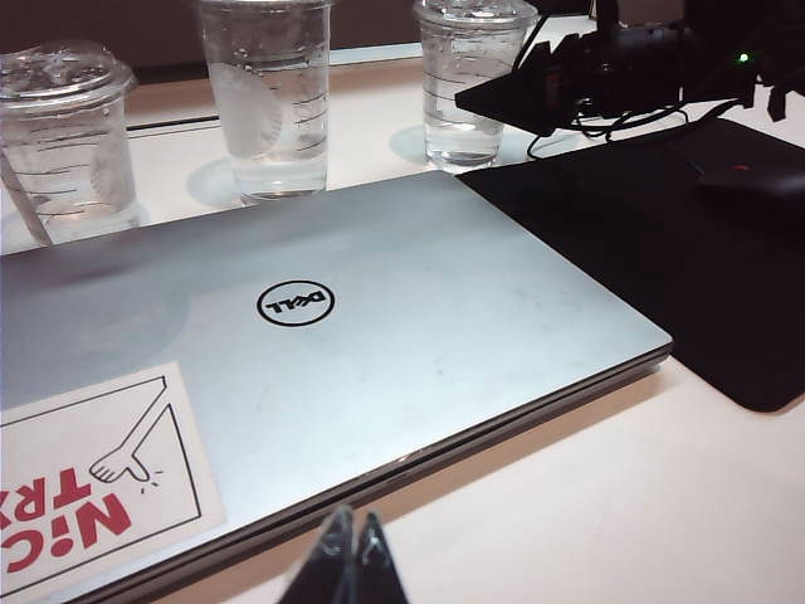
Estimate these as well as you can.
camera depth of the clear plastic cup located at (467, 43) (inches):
16.6
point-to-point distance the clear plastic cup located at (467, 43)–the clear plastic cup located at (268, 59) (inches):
6.2
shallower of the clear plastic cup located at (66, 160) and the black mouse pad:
clear plastic cup
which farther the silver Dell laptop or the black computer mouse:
black computer mouse
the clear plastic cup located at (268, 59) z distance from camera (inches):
13.4
